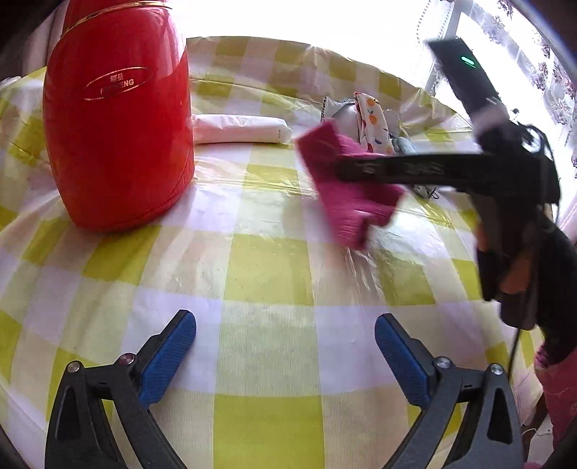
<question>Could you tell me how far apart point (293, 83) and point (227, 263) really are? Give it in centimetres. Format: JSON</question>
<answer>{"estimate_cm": 36}</answer>
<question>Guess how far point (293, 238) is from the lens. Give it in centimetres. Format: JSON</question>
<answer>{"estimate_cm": 17}</answer>
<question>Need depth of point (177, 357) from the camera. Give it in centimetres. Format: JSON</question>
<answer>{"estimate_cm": 9}</answer>
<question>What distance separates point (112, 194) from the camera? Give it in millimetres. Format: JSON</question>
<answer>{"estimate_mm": 115}</answer>
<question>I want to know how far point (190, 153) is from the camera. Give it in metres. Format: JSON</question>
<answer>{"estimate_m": 0.17}</answer>
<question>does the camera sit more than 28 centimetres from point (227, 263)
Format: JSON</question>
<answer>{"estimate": false}</answer>
